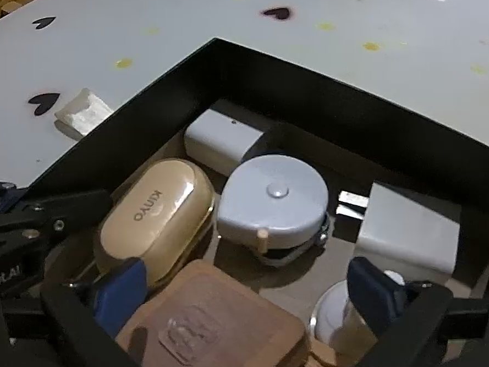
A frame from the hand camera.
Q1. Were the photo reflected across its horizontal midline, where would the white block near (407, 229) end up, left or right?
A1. Right

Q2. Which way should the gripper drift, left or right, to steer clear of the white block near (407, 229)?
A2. Left

